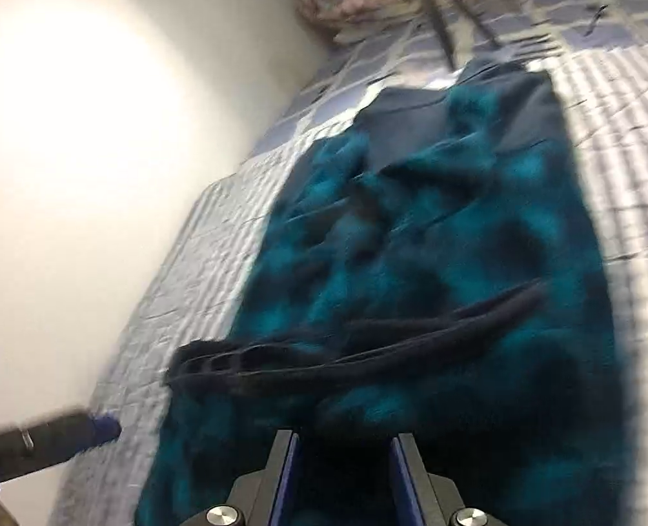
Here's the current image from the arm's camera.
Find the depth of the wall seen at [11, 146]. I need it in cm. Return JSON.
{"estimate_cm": 44.9}
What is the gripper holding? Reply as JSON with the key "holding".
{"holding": null}
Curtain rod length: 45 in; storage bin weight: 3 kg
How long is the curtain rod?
45 in
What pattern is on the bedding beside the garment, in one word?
Striped
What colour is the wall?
Off-white
